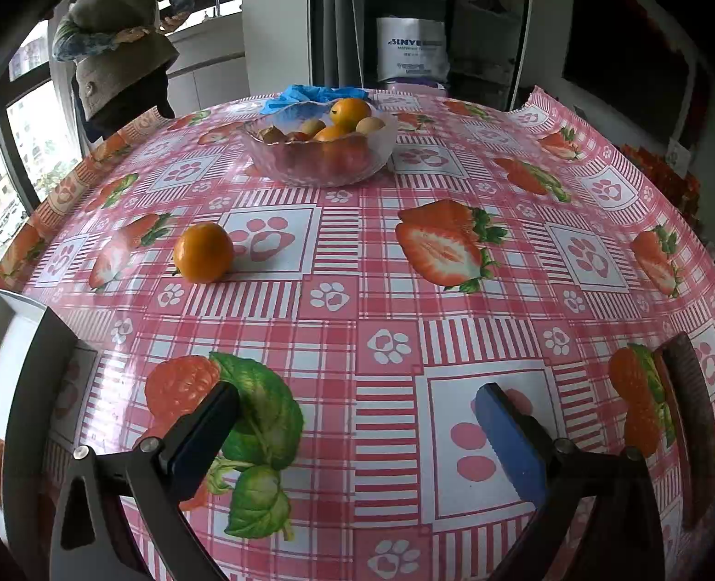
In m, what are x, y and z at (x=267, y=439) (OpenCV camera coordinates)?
(-0.036, 0.059, 0.098)

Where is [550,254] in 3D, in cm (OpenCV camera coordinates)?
(13.8, -2.7, 16.9)

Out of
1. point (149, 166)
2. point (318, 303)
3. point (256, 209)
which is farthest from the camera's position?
point (149, 166)

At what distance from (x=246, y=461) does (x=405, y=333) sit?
0.299 feet

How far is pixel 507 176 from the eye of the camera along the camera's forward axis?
0.240 m

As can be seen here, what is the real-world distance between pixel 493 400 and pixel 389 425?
4.2cm

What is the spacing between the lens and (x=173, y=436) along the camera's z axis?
0.064 m

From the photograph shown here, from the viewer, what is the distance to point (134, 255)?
6.55 inches

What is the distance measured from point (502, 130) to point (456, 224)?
30.5 cm

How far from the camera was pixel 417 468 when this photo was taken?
92 millimetres

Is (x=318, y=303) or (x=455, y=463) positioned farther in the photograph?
(x=318, y=303)

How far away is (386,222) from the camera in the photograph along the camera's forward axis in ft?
0.596

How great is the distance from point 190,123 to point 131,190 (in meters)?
0.236

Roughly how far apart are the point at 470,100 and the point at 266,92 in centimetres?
110.0

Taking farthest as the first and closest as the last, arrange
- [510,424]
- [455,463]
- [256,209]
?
[256,209] > [455,463] > [510,424]

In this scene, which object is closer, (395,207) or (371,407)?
(371,407)

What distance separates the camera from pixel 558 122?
324mm

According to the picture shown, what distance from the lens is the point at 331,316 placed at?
13.6 centimetres

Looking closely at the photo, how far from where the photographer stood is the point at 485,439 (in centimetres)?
9.7

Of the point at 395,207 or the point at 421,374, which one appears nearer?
the point at 421,374

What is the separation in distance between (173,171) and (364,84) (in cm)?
100.9

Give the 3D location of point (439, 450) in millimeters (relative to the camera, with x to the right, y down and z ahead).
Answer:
(32, 63, 96)

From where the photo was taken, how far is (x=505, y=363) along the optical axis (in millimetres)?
119
